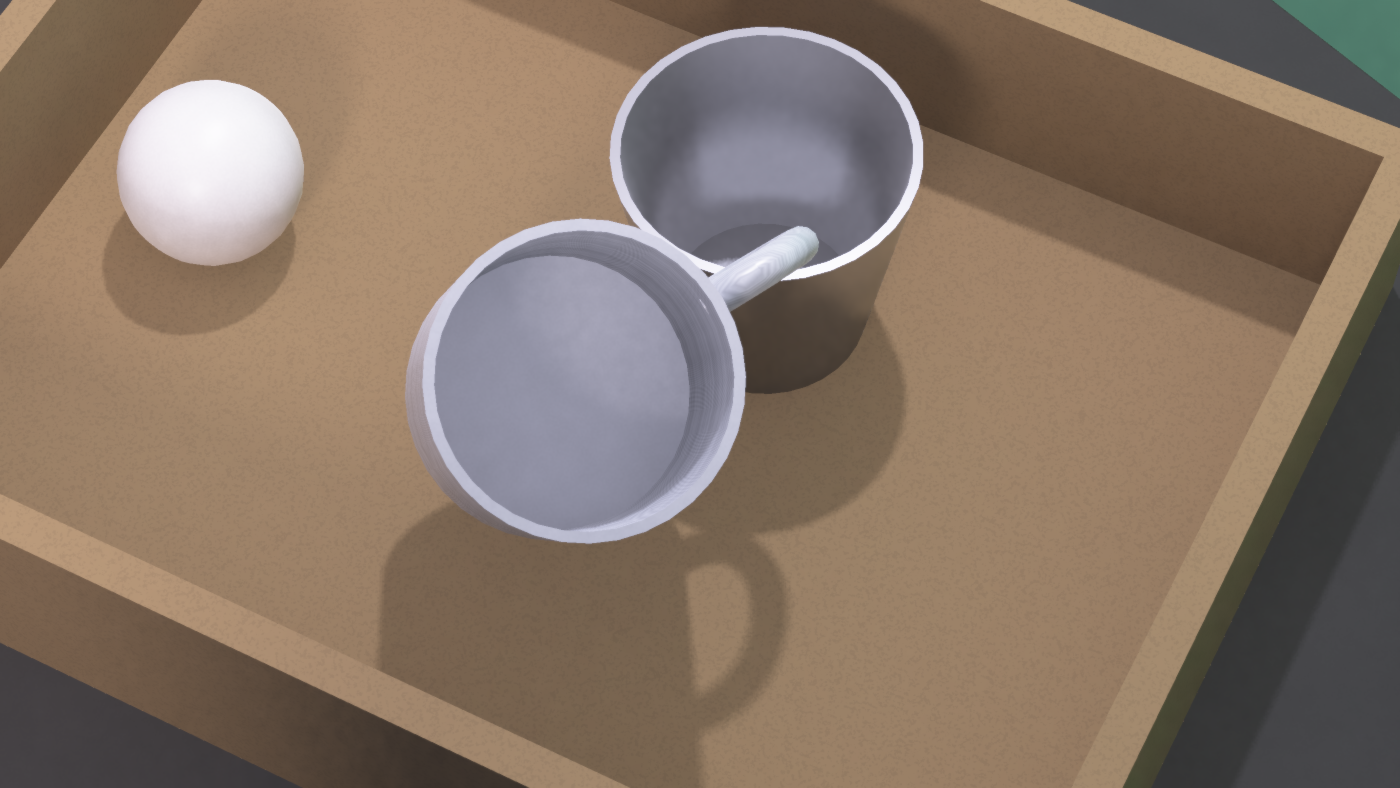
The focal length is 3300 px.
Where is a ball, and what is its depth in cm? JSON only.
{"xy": [210, 172], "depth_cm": 98.3}
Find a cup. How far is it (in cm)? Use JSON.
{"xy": [769, 170], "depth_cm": 101.1}
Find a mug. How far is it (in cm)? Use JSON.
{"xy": [585, 378], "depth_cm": 93.2}
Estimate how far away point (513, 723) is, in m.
0.942
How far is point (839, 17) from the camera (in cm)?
102.8
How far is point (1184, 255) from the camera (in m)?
1.026
